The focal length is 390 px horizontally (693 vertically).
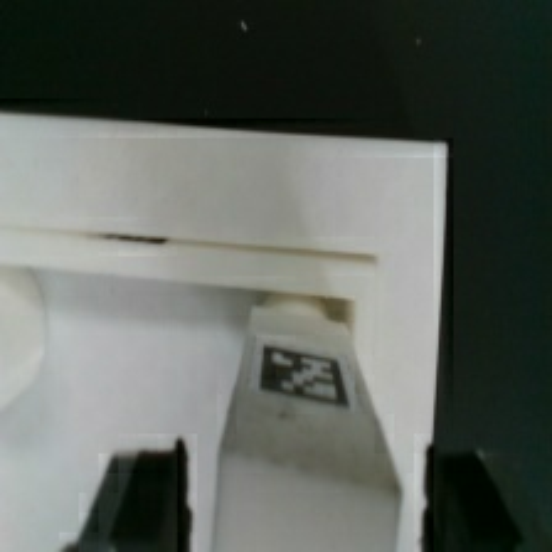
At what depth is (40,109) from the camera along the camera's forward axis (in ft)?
0.492

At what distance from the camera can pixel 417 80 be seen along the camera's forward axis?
5.75 inches

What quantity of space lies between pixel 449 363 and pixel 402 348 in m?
0.041

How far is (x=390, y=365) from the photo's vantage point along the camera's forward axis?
0.126m

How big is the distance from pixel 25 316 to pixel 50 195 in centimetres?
3.7

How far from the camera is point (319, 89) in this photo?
0.147m

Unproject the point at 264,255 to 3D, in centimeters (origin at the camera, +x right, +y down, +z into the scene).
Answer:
(-0.5, -0.3, 12.4)

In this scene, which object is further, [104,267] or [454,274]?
[454,274]

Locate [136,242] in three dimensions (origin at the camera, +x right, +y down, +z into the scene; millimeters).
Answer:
(-46, -5, 125)

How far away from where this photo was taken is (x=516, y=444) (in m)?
0.157

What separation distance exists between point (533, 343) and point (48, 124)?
0.181 m

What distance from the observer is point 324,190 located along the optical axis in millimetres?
122

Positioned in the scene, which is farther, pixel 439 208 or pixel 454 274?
pixel 454 274

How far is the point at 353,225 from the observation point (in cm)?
12.3

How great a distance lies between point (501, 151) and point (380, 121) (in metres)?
0.046

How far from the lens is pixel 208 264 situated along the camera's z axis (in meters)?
0.125

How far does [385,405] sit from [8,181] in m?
0.129

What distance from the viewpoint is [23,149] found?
125 millimetres

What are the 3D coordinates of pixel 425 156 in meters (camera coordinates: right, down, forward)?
(0.045, -0.020, 0.121)

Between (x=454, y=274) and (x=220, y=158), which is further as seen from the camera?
(x=454, y=274)

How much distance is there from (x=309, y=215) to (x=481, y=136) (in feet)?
0.241
